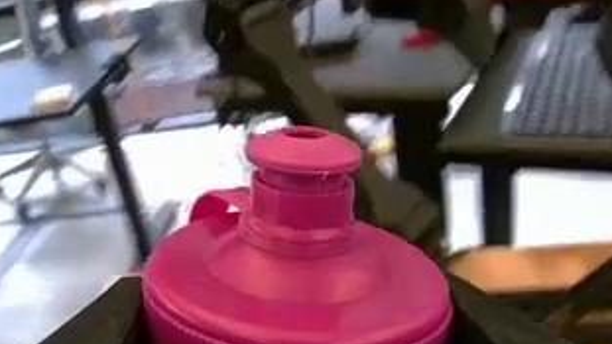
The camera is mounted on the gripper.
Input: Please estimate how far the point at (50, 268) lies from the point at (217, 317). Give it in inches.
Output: They're about 105.5 in apart.
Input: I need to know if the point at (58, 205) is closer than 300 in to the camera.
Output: Yes
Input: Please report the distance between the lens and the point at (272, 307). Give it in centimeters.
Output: 8.3 cm, roughly.
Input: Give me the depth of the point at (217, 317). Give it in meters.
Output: The point at (217, 317) sits about 0.081 m away.
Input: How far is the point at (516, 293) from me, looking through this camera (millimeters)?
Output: I'd estimate 716 mm.
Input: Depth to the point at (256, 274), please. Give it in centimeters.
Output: Around 8.7 cm.
